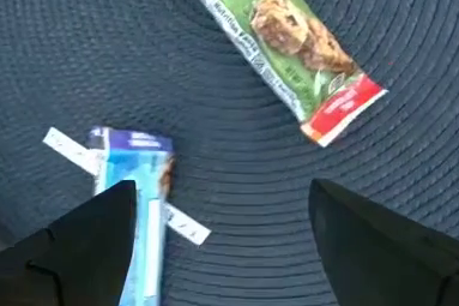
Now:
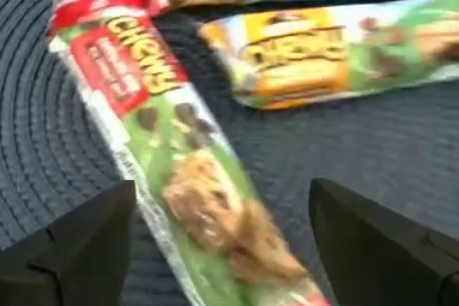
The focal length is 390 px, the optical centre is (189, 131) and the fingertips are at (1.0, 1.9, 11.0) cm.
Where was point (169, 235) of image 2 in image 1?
[259, 53]
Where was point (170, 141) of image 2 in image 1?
out of view
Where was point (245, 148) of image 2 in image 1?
out of view
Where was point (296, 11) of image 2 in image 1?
out of view
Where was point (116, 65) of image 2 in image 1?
out of view
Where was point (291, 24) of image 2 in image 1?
out of view
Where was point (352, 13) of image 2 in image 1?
out of view
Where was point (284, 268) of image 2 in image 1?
[342, 60]
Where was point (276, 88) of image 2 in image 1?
out of view
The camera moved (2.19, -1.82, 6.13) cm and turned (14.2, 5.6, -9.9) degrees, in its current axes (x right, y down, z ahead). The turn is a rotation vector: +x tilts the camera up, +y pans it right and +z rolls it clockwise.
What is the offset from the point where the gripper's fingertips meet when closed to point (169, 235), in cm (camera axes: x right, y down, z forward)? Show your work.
Same point in image 1: (259, 53)
Lens distortion: small
With the camera's turn undone = (259, 53) rotated by (-14.2, -5.6, 9.9) degrees = (223, 160)
Disparity in y = 160 - 235 = -75 px
Pixels from centre = 160 - 131 = 29 px
Depth = (focal length * move down - pixels from centre * move ahead) / disparity = (390 * (-1.82) - 29 * 6.13) / (-75) = (-709.8 - 177.77) / (-75) = -887.57 / (-75) = 11.8 cm
Right of the camera = (x - centre x) * depth / focal length = (169 - 189) * 11.8 / 390 = -0.6 cm
Down from the camera = (y - centre y) * depth / focal length = (235 - 131) * 11.8 / 390 = 3.1 cm
Offset = (right, down, depth) - fingertips = (-0.6, 3.1, 11.8) - (1.0, 1.9, 11.0) = (-1.6, 1.2, 0.8) cm
Is that point where the fingertips would close? maybe
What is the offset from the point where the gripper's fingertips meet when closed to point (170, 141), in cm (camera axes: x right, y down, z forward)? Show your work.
Same point in image 1: out of view, so can't triangulate
Estimated depth: about 12.0 cm
Right of the camera = (x - centre x) * depth / focal length = (170 - 189) * 12.0 / 390 = -0.6 cm
Down from the camera = (y - centre y) * depth / focal length = (141 - 131) * 12.0 / 390 = 0.3 cm
Offset = (right, down, depth) - fingertips = (-0.6, 0.3, 12.0) - (1.0, 1.9, 11.0) = (-1.6, -1.6, 1.0) cm
Is that point where the fingertips would close? no
